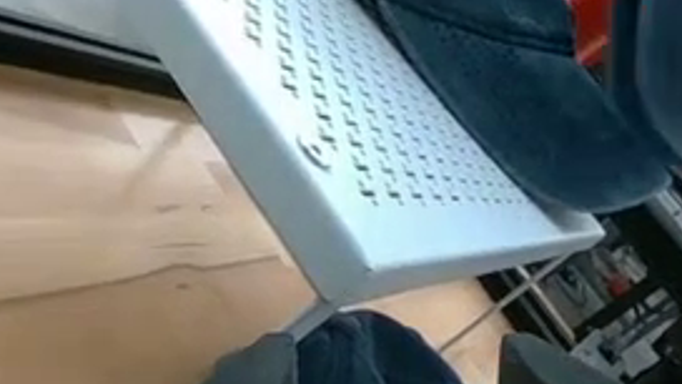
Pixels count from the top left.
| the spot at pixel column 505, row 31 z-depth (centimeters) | 33 |
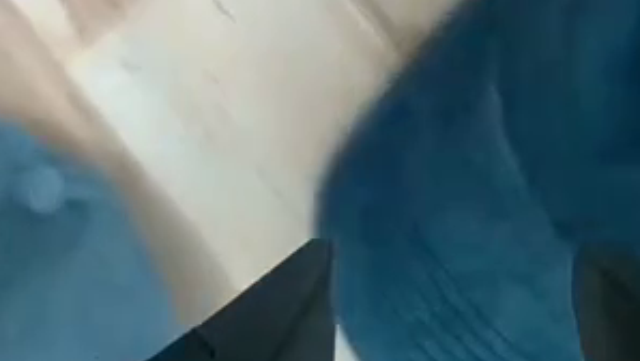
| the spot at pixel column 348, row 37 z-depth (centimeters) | 25 |
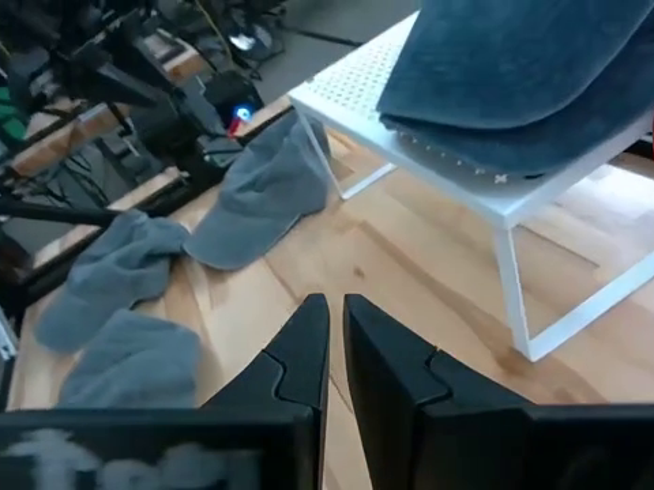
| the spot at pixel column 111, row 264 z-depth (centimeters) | 55 |
